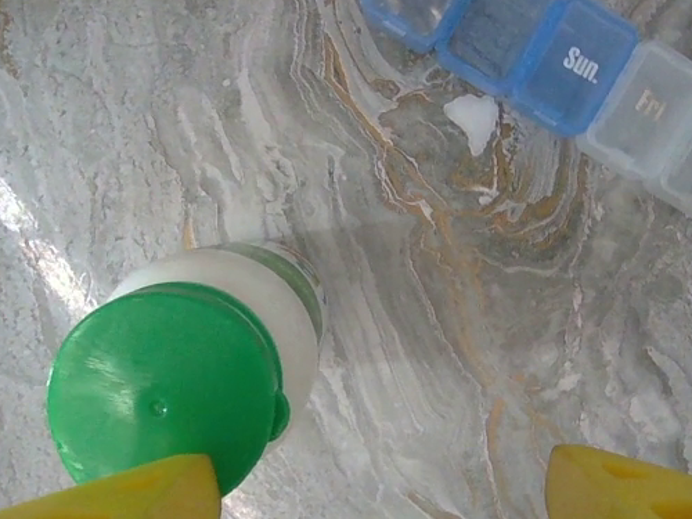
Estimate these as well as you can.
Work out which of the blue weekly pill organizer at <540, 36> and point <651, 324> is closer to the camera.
The blue weekly pill organizer at <540, 36>.

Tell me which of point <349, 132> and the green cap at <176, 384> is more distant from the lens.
Point <349, 132>.

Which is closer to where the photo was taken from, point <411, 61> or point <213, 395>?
Point <213, 395>.

